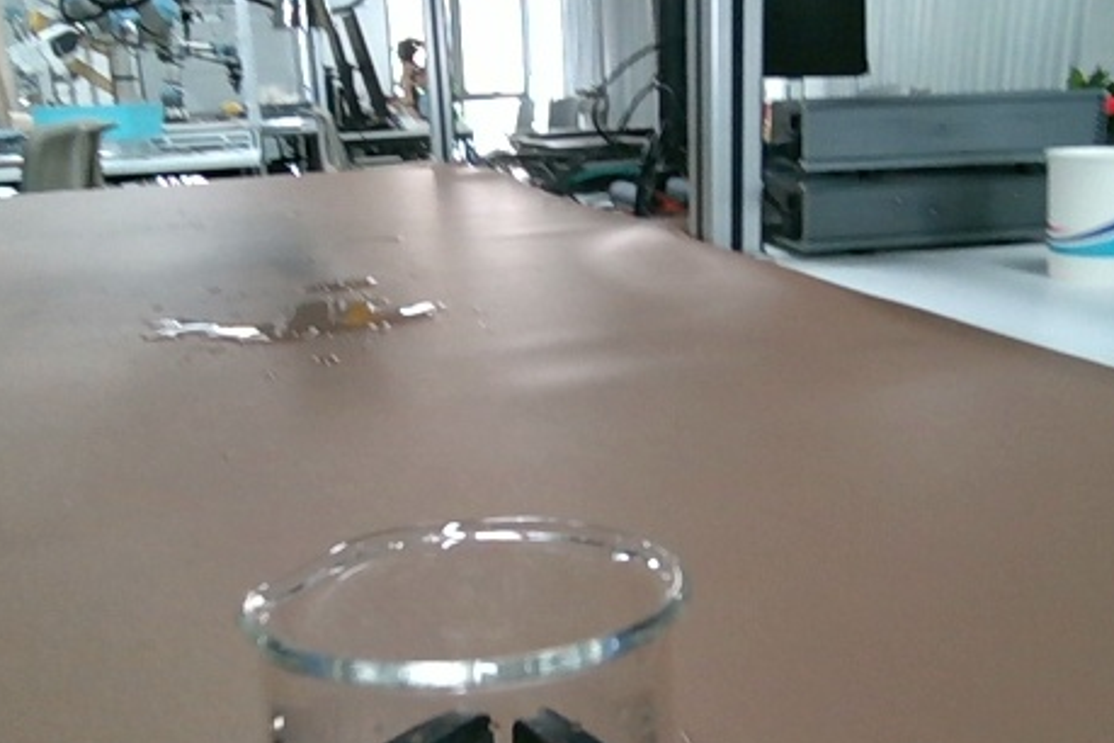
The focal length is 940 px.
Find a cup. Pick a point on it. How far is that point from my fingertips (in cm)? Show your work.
Where the fingertips would meet: pixel (511, 712), depth ≈ 16.4 cm
Cup: pixel (462, 664), depth ≈ 9.5 cm
Forward = object depth - fingertip depth = 9.5 - 16.4 = -6.9 cm
Right of the fingertips ≈ 0.0 cm
Down from the fingertips ≈ -3.0 cm
Straight-line distance = √(forward² + right² + down²) = √((-6.9)² + 0.0² + (-3.0)²) = 7.5 cm
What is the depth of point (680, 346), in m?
0.471
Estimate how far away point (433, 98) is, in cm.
172.2
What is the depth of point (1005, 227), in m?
0.763
